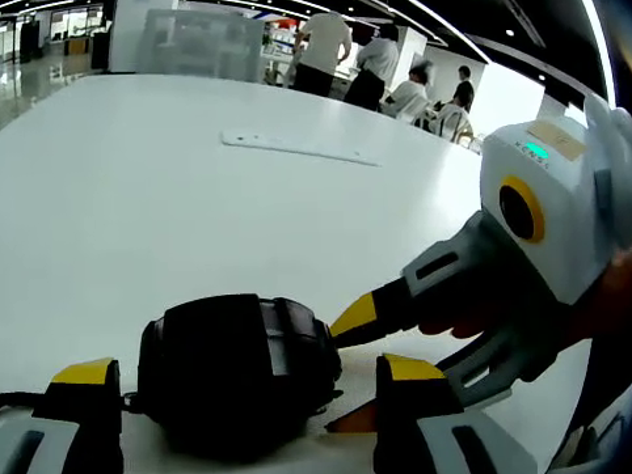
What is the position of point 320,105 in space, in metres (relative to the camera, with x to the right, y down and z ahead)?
(0.026, -0.386, 0.758)

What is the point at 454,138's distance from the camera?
3.013 m

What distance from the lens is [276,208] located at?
0.285 m

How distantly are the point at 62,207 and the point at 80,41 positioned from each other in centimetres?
614.0

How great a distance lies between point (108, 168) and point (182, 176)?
3.64 inches

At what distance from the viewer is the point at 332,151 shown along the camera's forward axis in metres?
0.472

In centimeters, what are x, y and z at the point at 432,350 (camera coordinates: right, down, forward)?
(10.3, 9.6, 21.0)

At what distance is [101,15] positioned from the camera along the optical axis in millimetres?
2850

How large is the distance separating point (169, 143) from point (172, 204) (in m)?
0.144

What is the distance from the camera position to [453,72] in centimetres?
467.4

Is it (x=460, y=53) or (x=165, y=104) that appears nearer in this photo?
(x=165, y=104)

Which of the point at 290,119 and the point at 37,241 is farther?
the point at 290,119

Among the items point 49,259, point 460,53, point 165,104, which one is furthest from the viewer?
point 460,53

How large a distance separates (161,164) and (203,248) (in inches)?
5.79

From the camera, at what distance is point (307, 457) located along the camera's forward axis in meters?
0.121

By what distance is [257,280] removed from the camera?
0.676 feet

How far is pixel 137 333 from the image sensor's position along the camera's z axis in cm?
13.8

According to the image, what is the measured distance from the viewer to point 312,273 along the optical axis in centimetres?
23.3

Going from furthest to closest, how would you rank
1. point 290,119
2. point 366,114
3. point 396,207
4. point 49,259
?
point 366,114 → point 290,119 → point 396,207 → point 49,259

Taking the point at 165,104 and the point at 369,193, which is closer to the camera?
the point at 369,193

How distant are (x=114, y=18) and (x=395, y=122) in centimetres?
509.0

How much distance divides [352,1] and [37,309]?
715.6 cm

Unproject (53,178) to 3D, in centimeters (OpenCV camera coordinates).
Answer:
(-28.1, -6.2, 19.6)
